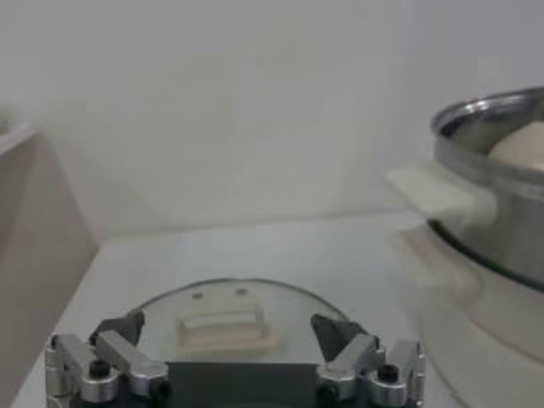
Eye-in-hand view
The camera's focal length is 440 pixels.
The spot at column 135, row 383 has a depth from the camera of 5.6 in.
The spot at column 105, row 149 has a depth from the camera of 25.5 in.
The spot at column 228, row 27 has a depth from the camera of 23.5 in.
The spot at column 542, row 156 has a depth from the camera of 16.0 in.
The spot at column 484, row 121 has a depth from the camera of 17.1 in.
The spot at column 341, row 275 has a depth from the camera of 22.3 in.
